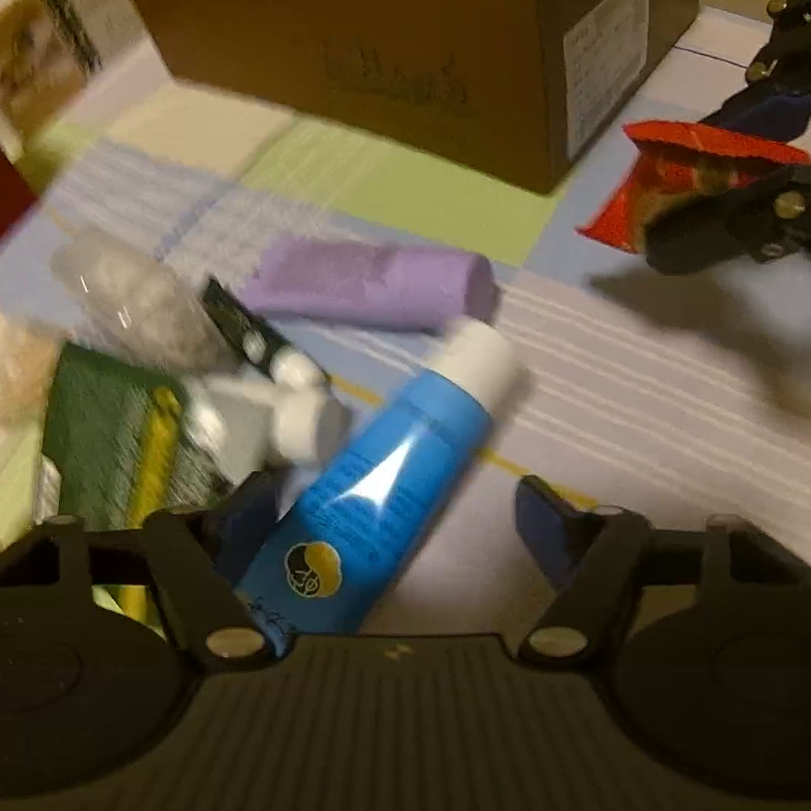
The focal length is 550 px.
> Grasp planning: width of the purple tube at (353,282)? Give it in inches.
1.2 in
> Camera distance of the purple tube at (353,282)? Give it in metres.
0.200 m
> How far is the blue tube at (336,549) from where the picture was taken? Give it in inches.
5.8 in
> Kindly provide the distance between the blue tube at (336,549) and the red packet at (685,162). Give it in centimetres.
13.8 cm
